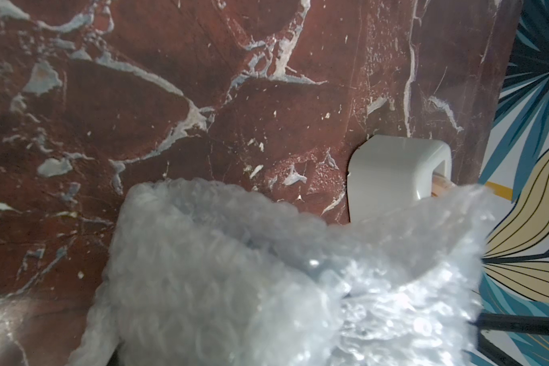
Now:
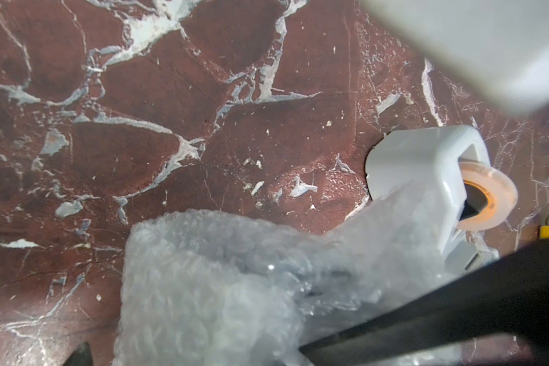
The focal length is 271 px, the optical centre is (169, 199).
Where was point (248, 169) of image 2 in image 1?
[251, 151]
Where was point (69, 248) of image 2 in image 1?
[51, 215]
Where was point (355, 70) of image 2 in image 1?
[358, 65]
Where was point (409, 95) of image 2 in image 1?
[393, 101]
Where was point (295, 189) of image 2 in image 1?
[288, 177]
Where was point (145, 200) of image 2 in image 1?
[145, 169]
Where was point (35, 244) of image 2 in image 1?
[8, 207]
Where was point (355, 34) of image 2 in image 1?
[365, 28]
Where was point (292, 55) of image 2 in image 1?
[310, 34]
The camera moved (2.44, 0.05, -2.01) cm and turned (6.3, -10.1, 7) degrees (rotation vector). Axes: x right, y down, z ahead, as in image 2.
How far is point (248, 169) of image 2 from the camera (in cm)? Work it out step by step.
Same point in image 1: (251, 151)
Lens distortion: small
With the camera's turn undone = (251, 151) rotated by (-6.3, 10.1, -7) degrees = (300, 166)
Parallax in x = 300 − 248 = 52 px
Pixels from centre = 300 − 169 = 131 px
Depth = (focal length × move right − pixels from centre × move ahead) ÷ parallax = (271 × 2.44 − 131 × (-2.01)) ÷ 52 = (661.24 − (-263.31)) ÷ 52 = 924.55 ÷ 52 = 17.8 cm
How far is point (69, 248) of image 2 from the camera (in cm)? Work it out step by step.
Same point in image 1: (51, 215)
Lens distortion: small
With the camera's turn undone = (51, 215) rotated by (-6.3, 10.1, -7) degrees = (107, 254)
Parallax in x = 107 − 69 = 38 px
Pixels from centre = 107 − 169 = -62 px
Depth = (focal length × move right − pixels from centre × move ahead) ÷ parallax = (271 × 2.44 − (-62) × (-2.01)) ÷ 38 = (661.24 − 124.62) ÷ 38 = 536.62 ÷ 38 = 14.1 cm
